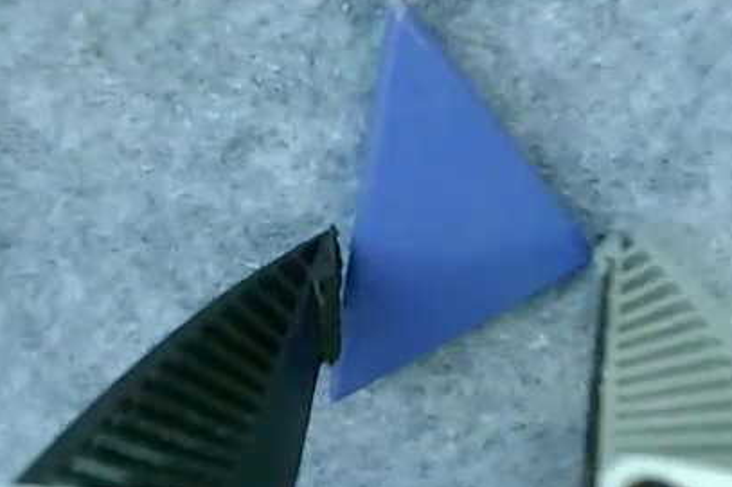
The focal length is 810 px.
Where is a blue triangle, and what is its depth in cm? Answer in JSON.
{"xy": [463, 234], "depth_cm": 11.4}
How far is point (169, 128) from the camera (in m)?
0.116
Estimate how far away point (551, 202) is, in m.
0.113
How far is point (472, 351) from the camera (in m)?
0.134
